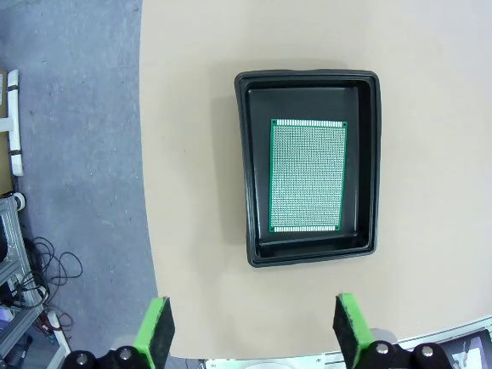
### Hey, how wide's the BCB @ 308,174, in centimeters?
8.1 cm.

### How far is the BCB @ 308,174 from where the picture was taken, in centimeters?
31.5 cm.

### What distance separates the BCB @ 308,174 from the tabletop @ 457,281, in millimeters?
290 mm.

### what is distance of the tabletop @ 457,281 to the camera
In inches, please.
14.8 in.

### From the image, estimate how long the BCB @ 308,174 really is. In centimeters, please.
11.8 cm.

